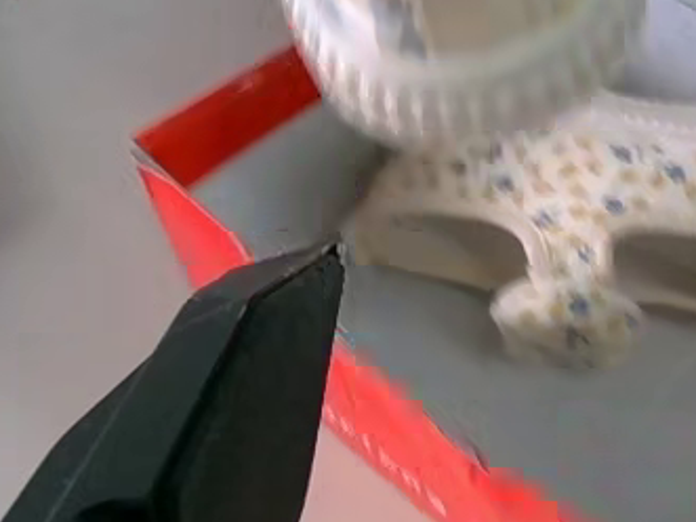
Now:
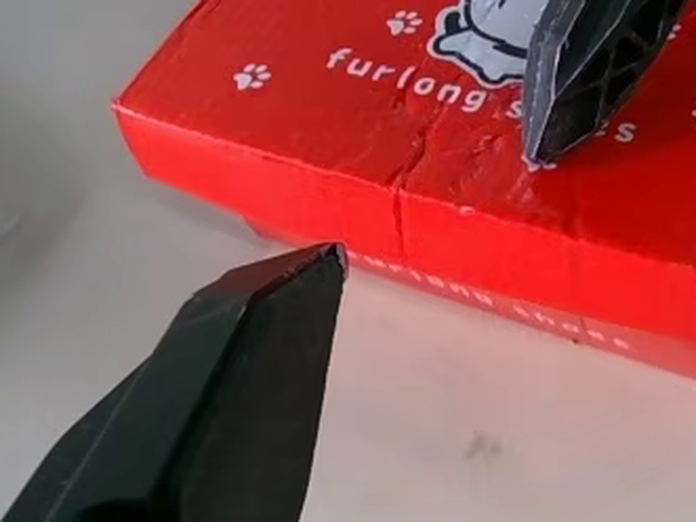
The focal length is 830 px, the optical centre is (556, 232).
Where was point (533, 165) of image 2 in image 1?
moved
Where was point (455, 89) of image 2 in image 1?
moved
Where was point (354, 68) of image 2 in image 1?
moved
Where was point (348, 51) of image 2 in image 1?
moved
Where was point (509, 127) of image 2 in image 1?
moved
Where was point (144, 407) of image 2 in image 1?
on the gripper
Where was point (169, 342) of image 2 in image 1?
on the gripper
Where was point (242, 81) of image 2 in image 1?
moved
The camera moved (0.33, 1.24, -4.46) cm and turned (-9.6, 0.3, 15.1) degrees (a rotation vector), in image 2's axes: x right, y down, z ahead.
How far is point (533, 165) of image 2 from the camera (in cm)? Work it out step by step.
In image 1: it moved, so can't triangulate
Estimated depth ≈ 20.3 cm
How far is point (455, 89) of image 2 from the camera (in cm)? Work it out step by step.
In image 1: it moved, so can't triangulate
Estimated depth ≈ 22.1 cm
